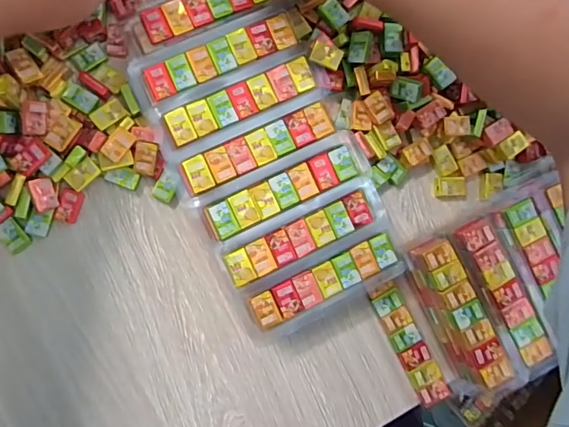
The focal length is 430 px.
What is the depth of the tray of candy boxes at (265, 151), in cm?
35.2
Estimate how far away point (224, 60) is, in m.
0.33
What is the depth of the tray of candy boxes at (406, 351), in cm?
37.3
